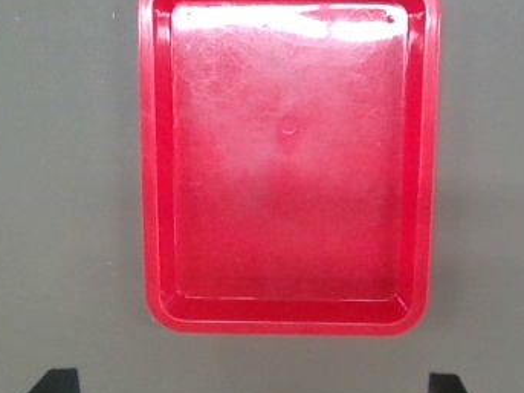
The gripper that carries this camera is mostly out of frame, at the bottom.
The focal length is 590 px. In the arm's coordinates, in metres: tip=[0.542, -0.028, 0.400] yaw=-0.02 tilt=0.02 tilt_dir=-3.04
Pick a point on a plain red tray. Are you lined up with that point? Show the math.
Plain red tray: at (287, 153)
Spot straight below the gripper: (292, 182)
Gap right in the image ~ -0.005 m
Gap up in the image ~ 0.028 m
Image right, in the arm's axes = (cos(yaw), sin(yaw)) = (cos(-0.02), sin(-0.02)) = (1.000, -0.020)
Image up, in the arm's axes = (-sin(yaw), cos(yaw)) = (0.020, 1.000)
Move = gap right * image right + gap up * image up = -0.005 * (1.000, -0.020) + 0.028 * (0.020, 1.000) = (-0.004, 0.028) m
New position = tip + move = (0.542, -0.028) + (-0.004, 0.028) = (0.538, 0.000) m
Distance to move = sqrt((-0.004)**2 + 0.028**2) = 0.028 m
Lined up (within 0.02 m)? 0.028 >= 0.02, so no
